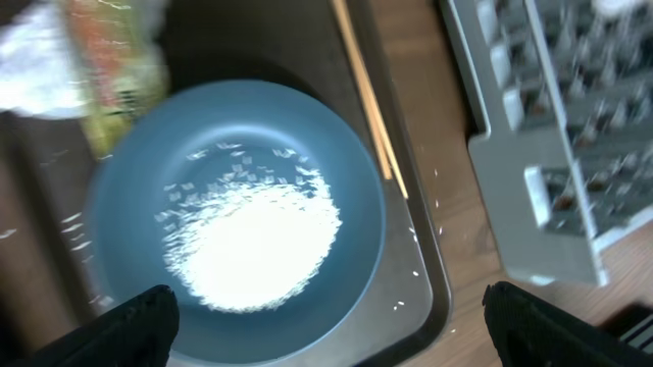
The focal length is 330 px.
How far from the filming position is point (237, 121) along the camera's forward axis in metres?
0.258

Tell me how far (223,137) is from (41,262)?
0.156 meters

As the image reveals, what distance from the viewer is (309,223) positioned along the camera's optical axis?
0.290m

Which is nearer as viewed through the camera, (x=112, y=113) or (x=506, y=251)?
(x=112, y=113)

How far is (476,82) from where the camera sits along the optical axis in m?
0.310

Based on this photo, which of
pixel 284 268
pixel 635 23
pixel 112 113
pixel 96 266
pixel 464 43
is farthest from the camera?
pixel 635 23

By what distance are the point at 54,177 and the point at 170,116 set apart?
0.101 meters

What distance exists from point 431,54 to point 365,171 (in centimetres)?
16.2

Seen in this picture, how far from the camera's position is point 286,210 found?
283 mm

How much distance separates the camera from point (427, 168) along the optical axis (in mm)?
337

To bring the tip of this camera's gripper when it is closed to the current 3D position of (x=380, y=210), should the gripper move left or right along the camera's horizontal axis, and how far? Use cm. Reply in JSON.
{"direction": "right", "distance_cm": 4.1}

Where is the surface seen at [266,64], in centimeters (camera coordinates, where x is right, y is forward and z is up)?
(-5.4, 28.4, 10.3)

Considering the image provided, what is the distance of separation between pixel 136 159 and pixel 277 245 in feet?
0.408

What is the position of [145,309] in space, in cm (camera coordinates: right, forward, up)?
(-4.7, 8.4, -3.2)

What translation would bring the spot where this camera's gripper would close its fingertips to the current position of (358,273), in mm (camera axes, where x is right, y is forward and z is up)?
(25, 174, -39)

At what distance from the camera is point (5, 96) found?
0.204 m

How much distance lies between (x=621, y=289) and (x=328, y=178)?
0.433m

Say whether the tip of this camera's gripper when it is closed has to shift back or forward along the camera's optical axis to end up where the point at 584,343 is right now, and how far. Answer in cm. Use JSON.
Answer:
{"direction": "back", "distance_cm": 3.6}

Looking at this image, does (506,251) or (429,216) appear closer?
(429,216)

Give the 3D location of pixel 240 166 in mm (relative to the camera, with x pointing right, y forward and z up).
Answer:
(-73, 273, 15)

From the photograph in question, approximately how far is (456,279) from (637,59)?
356 mm

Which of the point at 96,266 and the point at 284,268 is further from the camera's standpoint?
the point at 284,268

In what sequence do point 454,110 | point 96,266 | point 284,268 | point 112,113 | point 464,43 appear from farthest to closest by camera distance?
point 454,110 → point 464,43 → point 284,268 → point 112,113 → point 96,266

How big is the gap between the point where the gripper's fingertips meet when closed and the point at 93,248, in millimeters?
180

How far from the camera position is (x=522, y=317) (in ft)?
0.239

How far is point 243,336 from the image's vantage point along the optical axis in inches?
9.93

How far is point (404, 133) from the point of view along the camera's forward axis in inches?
12.52
